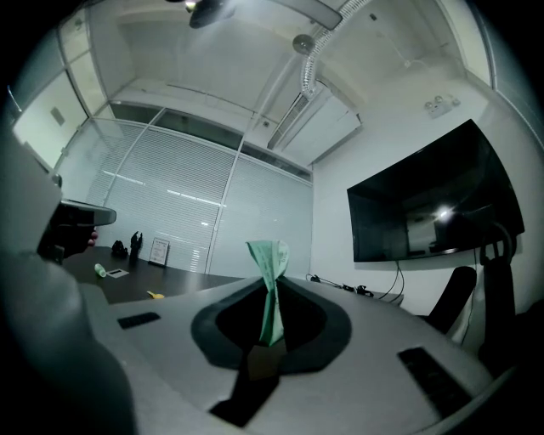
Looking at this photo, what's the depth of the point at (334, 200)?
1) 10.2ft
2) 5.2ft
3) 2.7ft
2)

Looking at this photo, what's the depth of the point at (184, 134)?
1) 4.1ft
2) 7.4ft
1)

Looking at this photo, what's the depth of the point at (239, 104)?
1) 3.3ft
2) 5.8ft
2)

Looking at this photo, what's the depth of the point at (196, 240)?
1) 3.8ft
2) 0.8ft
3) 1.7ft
1)

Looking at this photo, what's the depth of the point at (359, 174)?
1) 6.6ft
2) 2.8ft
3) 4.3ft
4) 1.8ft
3)

